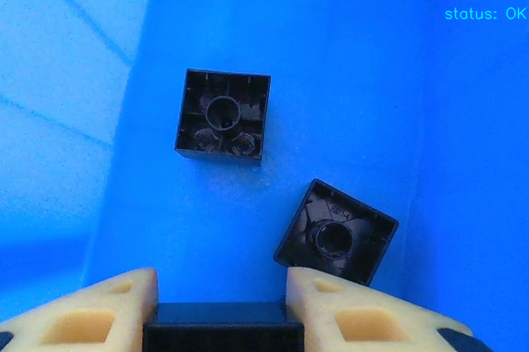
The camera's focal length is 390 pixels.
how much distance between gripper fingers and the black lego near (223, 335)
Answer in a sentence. I'd put it at 0.019 m.
